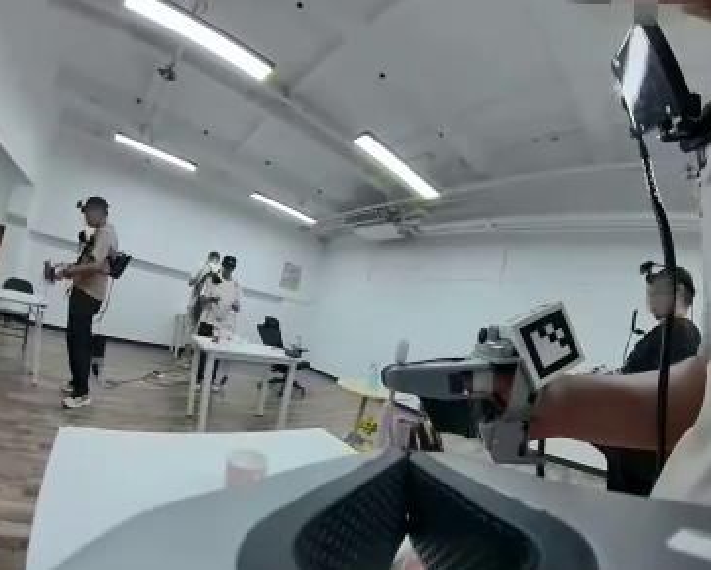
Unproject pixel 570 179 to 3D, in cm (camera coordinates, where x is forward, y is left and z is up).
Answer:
(311.7, -270.4, 142.1)

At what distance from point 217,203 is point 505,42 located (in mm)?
5197

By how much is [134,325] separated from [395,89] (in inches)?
209.65

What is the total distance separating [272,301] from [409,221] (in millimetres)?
3323

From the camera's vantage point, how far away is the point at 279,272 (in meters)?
6.286

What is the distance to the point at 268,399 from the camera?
11.641ft

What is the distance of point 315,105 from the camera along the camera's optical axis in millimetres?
3321

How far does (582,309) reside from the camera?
279.0cm

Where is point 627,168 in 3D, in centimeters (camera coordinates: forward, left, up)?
(193.6, -240.2, 113.3)

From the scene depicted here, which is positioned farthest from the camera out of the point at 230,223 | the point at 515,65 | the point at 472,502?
the point at 230,223

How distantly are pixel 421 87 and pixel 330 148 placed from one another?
1396 mm

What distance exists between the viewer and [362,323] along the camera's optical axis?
17.606 ft

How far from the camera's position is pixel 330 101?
10.550 ft

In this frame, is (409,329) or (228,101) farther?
(409,329)

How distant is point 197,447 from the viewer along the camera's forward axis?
685 millimetres

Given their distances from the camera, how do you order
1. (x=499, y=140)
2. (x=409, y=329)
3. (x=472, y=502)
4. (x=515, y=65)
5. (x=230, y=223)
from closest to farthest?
(x=472, y=502)
(x=515, y=65)
(x=499, y=140)
(x=409, y=329)
(x=230, y=223)

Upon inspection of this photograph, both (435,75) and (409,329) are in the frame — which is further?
(409,329)

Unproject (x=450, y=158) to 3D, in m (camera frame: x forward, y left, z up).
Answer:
(3.684, -1.228, 1.719)

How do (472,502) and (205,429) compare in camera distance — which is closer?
(472,502)

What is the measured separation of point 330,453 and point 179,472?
1.443 ft

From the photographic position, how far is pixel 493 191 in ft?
12.609

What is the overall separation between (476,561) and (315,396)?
4437 mm

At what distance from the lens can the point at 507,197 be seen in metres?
3.831
